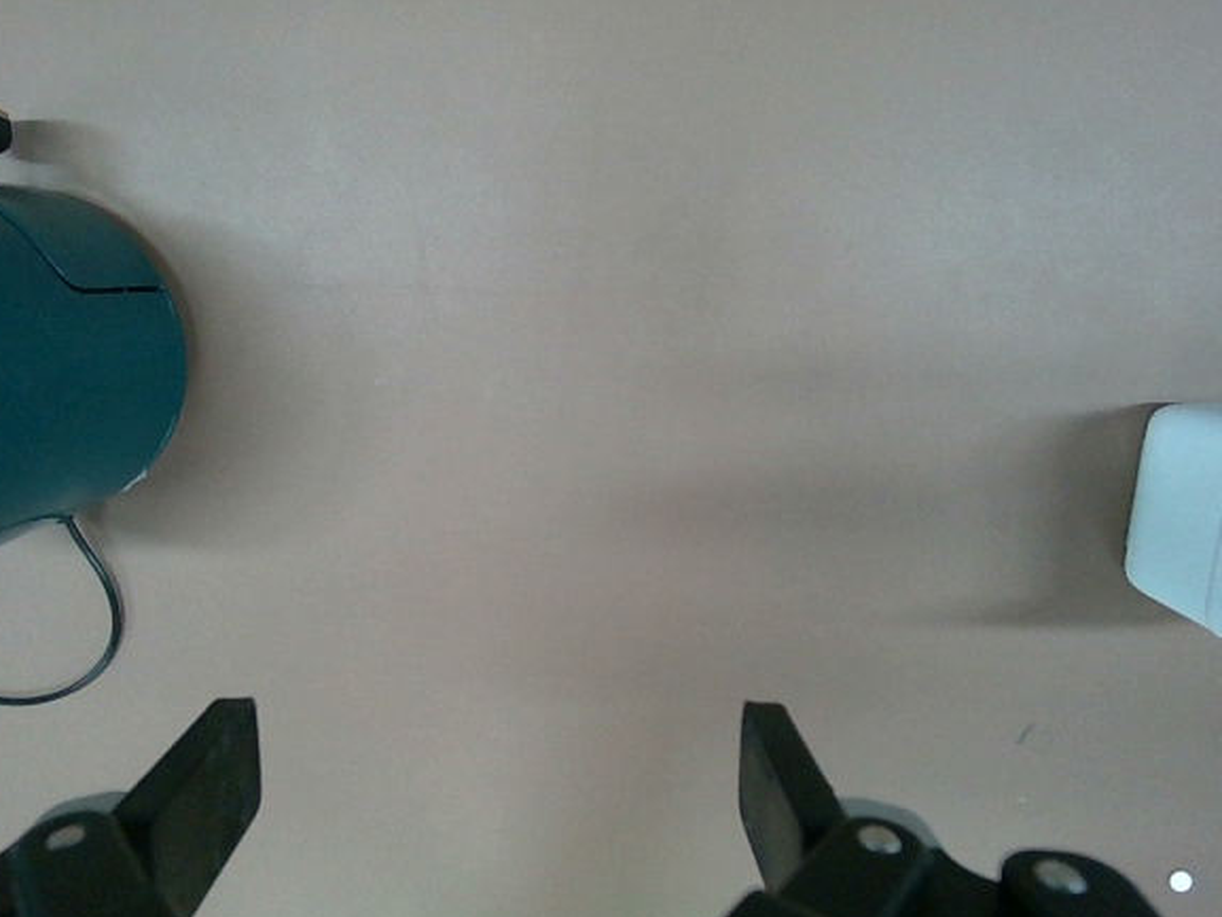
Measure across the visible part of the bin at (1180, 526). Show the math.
True span ≈ 14.1 cm
Edge pixels: (1173, 405), (1173, 610)
Span in pixels = 610 - 405 = 205 px
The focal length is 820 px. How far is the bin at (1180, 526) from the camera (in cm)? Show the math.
Depth = focal length * true span / span in pixels = 820 * 14.1 / 205 = 56.4 cm
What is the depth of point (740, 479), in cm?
60.6
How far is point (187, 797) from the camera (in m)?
0.122
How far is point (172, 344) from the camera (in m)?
0.570
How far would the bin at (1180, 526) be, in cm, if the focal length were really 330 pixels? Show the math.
Depth = focal length * true span / span in pixels = 330 * 14.1 / 205 = 22.7 cm
